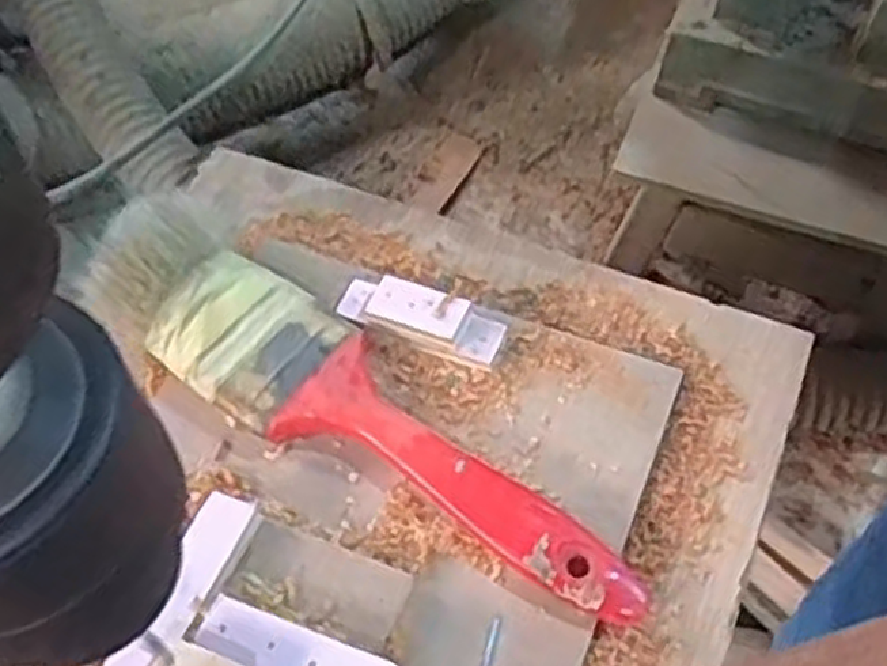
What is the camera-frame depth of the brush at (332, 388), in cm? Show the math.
Edge pixels: (110, 221), (632, 624)
Actual size parallel to the image plane ≈ 21.0 cm
Size in pixels = √((632 − 110)² + (624 − 221)²) = 659 px
Focal length ≈ 1010 px
Distance from the camera = focal length × actual size ÷ size in pixels = 1010 × 21.0 ÷ 659 = 32.2 cm
